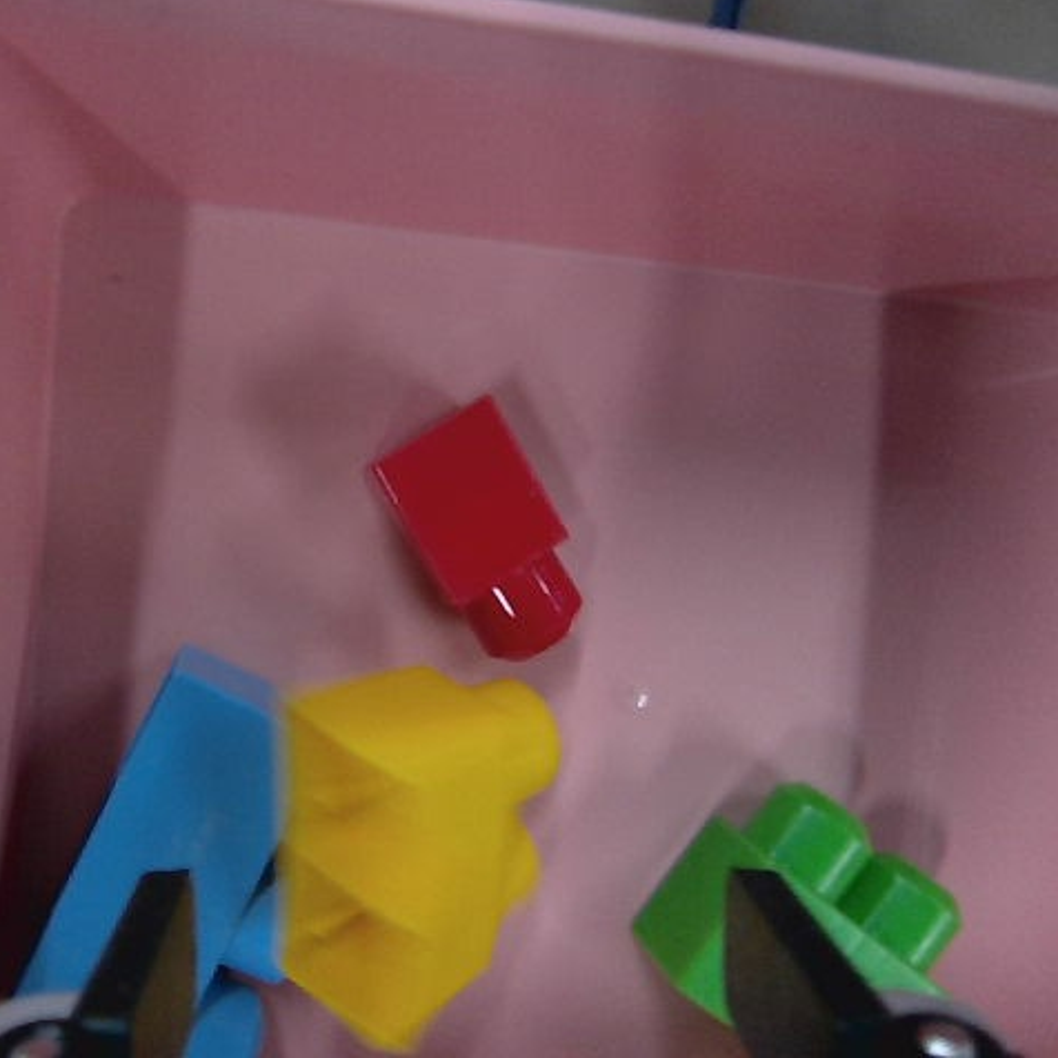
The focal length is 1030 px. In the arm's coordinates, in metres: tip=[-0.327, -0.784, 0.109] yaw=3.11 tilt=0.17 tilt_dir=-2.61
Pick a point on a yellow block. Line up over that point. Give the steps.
Yellow block: pixel (412, 767)
Going straight down, the gripper lands at: (442, 849)
Offset right in the picture ~ -0.004 m
Offset up in the picture ~ 0.015 m
Picture right, in the arm's axes = (cos(yaw), sin(yaw)) = (cos(3.11), sin(3.11)) = (-1.000, 0.032)
Picture up, in the arm's axes = (-sin(yaw), cos(yaw)) = (-0.032, -1.000)
Move = offset right * picture right + offset up * picture up = -0.004 * (-1.000, 0.032) + 0.015 * (-0.032, -1.000) = (0.004, -0.015) m
New position = tip + move = (-0.327, -0.784) + (0.004, -0.015) = (-0.323, -0.799) m
Length of the move = sqrt(0.004**2 + (-0.015)**2) = 0.016 m
Lined up before moving (within 0.02 m)? 0.016 < 0.02, so yes
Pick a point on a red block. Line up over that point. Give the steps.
Red block: pixel (470, 503)
Going straight down, the gripper lands at: (442, 849)
Offset right in the picture ~ 0.017 m
Offset up in the picture ~ 0.062 m
Picture right, in the arm's axes = (cos(yaw), sin(yaw)) = (cos(3.11), sin(3.11)) = (-1.000, 0.032)
Picture up, in the arm's axes = (-sin(yaw), cos(yaw)) = (-0.032, -1.000)
Move = offset right * picture right + offset up * picture up = 0.017 * (-1.000, 0.032) + 0.062 * (-0.032, -1.000) = (-0.019, -0.061) m
New position = tip + move = (-0.327, -0.784) + (-0.019, -0.061) = (-0.346, -0.845) m
Length of the move = sqrt((-0.019)**2 + (-0.061)**2) = 0.064 m
Lined up before moving (within 0.02 m)? 0.064 >= 0.02, so no
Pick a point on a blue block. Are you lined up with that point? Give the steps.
Blue block: pixel (194, 801)
Going straight down, the gripper lands at: (442, 849)
Offset right in the picture ~ -0.046 m
Offset up in the picture ~ -0.004 m
Picture right, in the arm's axes = (cos(yaw), sin(yaw)) = (cos(3.11), sin(3.11)) = (-1.000, 0.032)
Picture up, in the arm's axes = (-sin(yaw), cos(yaw)) = (-0.032, -1.000)
Move = offset right * picture right + offset up * picture up = -0.046 * (-1.000, 0.032) + (-0.004) * (-0.032, -1.000) = (0.046, 0.003) m
New position = tip + move = (-0.327, -0.784) + (0.046, 0.003) = (-0.281, -0.781) m
Length of the move = sqrt(0.046**2 + 0.003**2) = 0.046 m
Lined up (within 0.02 m)? 0.046 >= 0.02, so no
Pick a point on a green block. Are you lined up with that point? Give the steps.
Green block: pixel (881, 907)
Going straight down, the gripper lands at: (442, 849)
Offset right in the picture ~ 0.120 m
Offset up in the picture ~ -0.041 m
Picture right, in the arm's axes = (cos(yaw), sin(yaw)) = (cos(3.11), sin(3.11)) = (-1.000, 0.032)
Picture up, in the arm's axes = (-sin(yaw), cos(yaw)) = (-0.032, -1.000)
Move = offset right * picture right + offset up * picture up = 0.120 * (-1.000, 0.032) + (-0.041) * (-0.032, -1.000) = (-0.119, 0.045) m
New position = tip + move = (-0.327, -0.784) + (-0.119, 0.045) = (-0.446, -0.739) m
Length of the move = sqrt((-0.119)**2 + 0.045**2) = 0.127 m
Lined up (within 0.02 m)? 0.127 >= 0.02, so no
